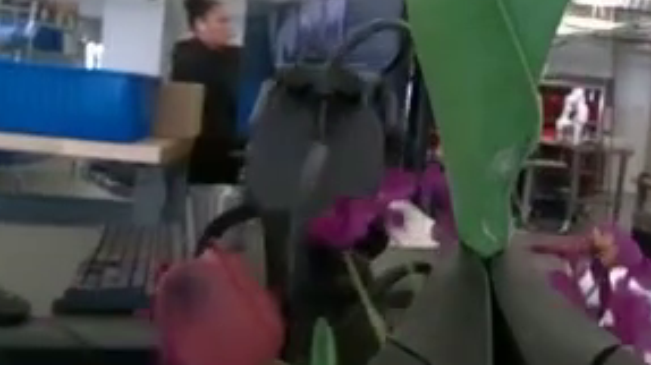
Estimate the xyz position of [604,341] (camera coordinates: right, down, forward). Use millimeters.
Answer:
(29, 16, 72)

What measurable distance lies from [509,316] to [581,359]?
0.013 meters

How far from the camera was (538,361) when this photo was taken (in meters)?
0.071

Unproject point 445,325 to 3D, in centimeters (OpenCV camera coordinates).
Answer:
(1.3, 1.5, 7.7)

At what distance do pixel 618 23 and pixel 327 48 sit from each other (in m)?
4.072

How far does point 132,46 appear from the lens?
15.318ft

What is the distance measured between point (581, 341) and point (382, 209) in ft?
0.917

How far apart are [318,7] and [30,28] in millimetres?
3967

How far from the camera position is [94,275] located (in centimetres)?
99.2

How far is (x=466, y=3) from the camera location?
102 mm

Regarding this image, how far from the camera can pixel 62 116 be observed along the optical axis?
2.049m

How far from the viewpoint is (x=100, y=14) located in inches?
183.28

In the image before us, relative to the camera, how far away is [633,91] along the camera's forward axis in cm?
457.2

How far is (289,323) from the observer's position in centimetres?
36.2

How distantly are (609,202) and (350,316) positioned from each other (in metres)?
4.645

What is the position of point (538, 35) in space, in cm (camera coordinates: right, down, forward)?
(3.1, -2.1, 10.2)

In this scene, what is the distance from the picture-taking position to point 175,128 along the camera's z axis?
2303 millimetres
